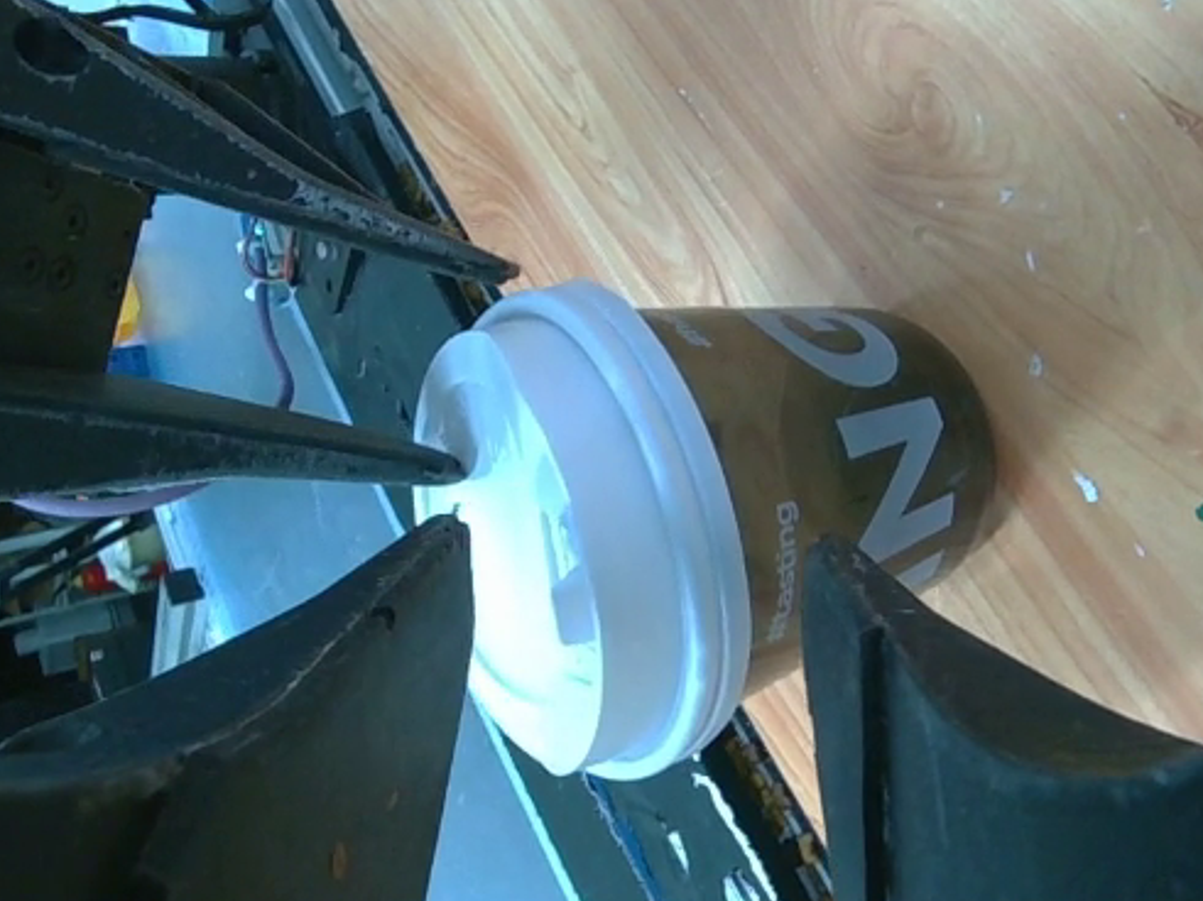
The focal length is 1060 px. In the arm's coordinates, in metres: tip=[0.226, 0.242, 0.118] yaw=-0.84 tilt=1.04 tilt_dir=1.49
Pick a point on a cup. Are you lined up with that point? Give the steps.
Cup: at (675, 437)
Going straight down, the gripper lands at: (704, 526)
Offset right in the image ~ -0.006 m
Offset up in the image ~ 0.013 m
Image right, in the arm's axes = (cos(yaw), sin(yaw)) = (cos(-0.84), sin(-0.84)) = (0.667, -0.745)
Image up, in the arm's axes = (-sin(yaw), cos(yaw)) = (0.745, 0.667)
Move = offset right * image right + offset up * image up = -0.006 * (0.667, -0.745) + 0.013 * (0.745, 0.667) = (0.006, 0.013) m
New position = tip + move = (0.226, 0.242) + (0.006, 0.013) = (0.232, 0.255) m
Length of the move = sqrt(0.006**2 + 0.013**2) = 0.014 m
Lined up (within 0.02 m)? 0.014 < 0.02, so yes
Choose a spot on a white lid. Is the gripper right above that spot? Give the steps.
White lid: at (559, 410)
Going straight down, the gripper lands at: (704, 526)
Offset right in the image ~ -0.019 m
Offset up in the image ~ 0.017 m
Image right, in the arm's axes = (cos(yaw), sin(yaw)) = (cos(-0.84), sin(-0.84)) = (0.667, -0.745)
Image up, in the arm's axes = (-sin(yaw), cos(yaw)) = (0.745, 0.667)
Move = offset right * image right + offset up * image up = -0.019 * (0.667, -0.745) + 0.017 * (0.745, 0.667) = (0.000, 0.025) m
New position = tip + move = (0.226, 0.242) + (0.000, 0.025) = (0.226, 0.267) m
Length of the move = sqrt(0.000**2 + 0.025**2) = 0.025 m
Lined up (within 0.02 m)? 0.025 >= 0.02, so no
